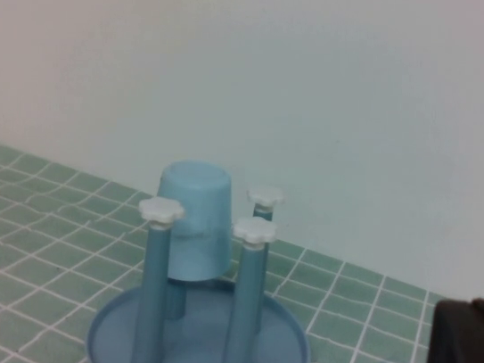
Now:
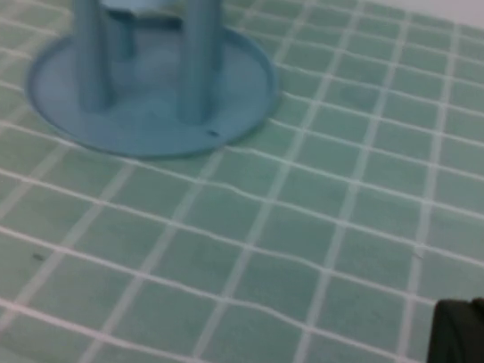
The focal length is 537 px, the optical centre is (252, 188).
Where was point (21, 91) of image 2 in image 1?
[83, 345]
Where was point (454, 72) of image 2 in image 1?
hidden
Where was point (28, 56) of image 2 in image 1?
[94, 310]
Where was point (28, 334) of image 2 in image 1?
out of view
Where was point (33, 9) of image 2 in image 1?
[102, 264]
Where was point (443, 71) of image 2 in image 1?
hidden
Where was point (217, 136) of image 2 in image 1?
out of view
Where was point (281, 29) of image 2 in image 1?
[313, 299]
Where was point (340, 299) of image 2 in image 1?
out of view
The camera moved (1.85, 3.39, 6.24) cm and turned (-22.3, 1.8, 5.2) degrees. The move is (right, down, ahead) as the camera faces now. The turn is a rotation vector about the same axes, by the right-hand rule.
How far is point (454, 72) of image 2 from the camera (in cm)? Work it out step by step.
Match in image 1: hidden, so can't triangulate
Depth by eye ≈ 45.9 cm
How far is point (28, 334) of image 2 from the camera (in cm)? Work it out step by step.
Match in image 1: out of view, so can't triangulate
Depth by eye ≈ 27.8 cm
